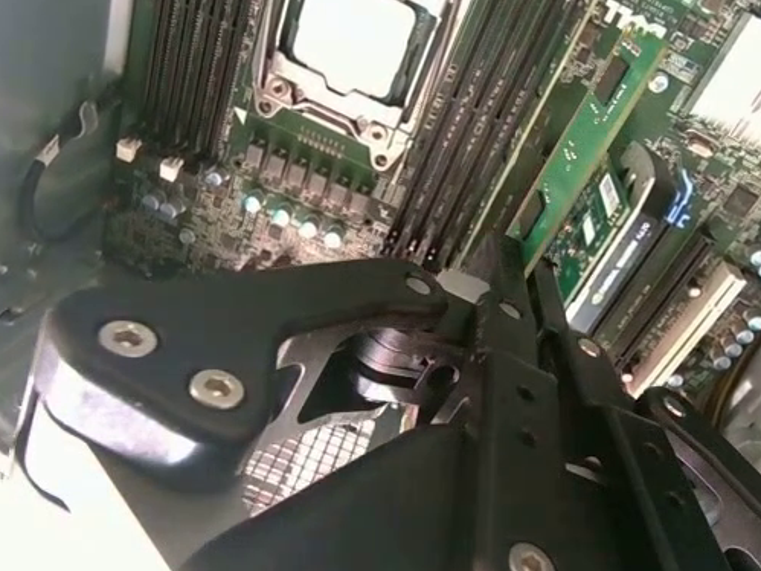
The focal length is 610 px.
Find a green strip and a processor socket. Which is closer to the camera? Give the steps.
Green strip: at (597, 124), depth: about 15.8 cm
Processor socket: at (369, 14), depth: about 23.9 cm
Compare the depths: 15.8 < 23.9
Answer: green strip
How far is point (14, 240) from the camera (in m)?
0.24
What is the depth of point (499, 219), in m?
0.29
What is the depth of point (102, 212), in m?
0.30
